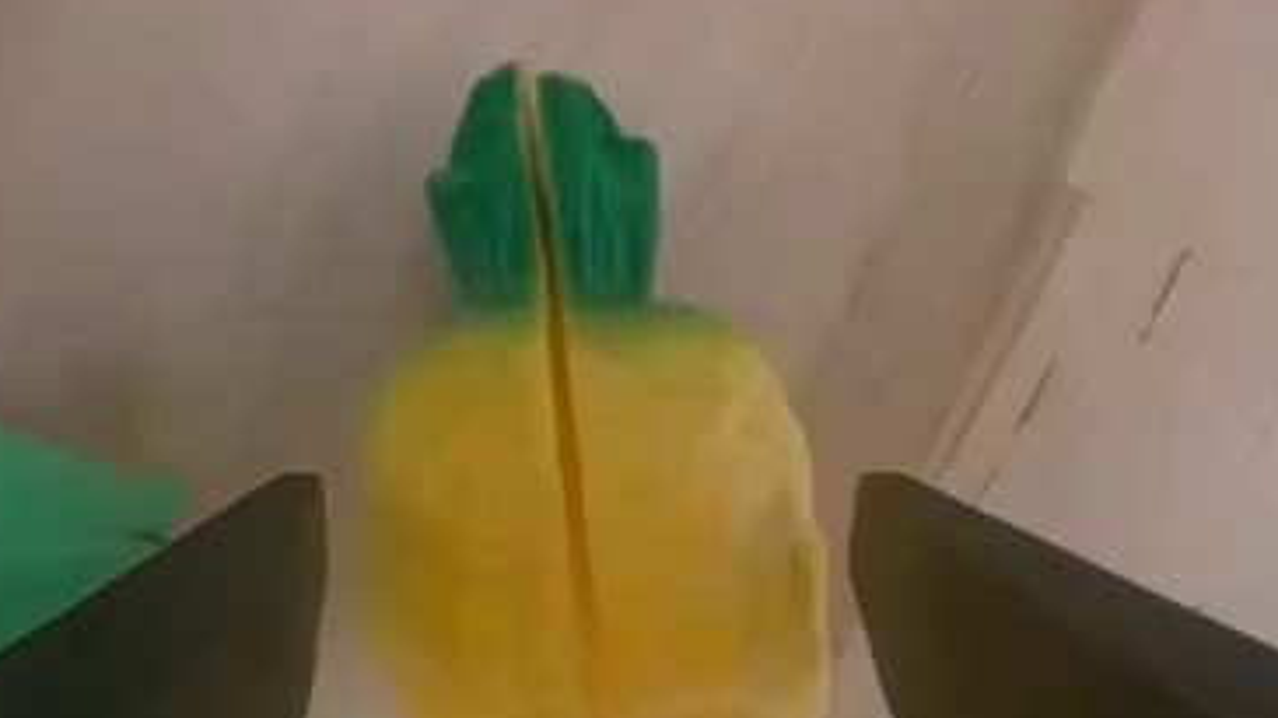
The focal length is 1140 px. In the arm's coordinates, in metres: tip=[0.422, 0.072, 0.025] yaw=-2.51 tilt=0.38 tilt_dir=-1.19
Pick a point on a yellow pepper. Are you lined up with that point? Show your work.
Yellow pepper: at (589, 537)
Where the gripper would land: (608, 507)
Gap right in the image: about -0.003 m
Gap up in the image: about -0.001 m
Image right, in the arm's axes = (cos(yaw), sin(yaw)) = (cos(-2.51), sin(-2.51)) = (-0.807, -0.590)
Image up, in the arm's axes = (-sin(yaw), cos(yaw)) = (0.590, -0.807)
Move = gap right * image right + gap up * image up = -0.003 * (-0.807, -0.590) + (-0.001) * (0.590, -0.807) = (0.002, 0.003) m
Target = tip + move = (0.422, 0.072) + (0.002, 0.003) = (0.424, 0.075) m
Length of the move = sqrt(0.002^2 + 0.003^2) = 0.004 m
Lined up (within 0.02 m)? 0.004 < 0.02, so yes
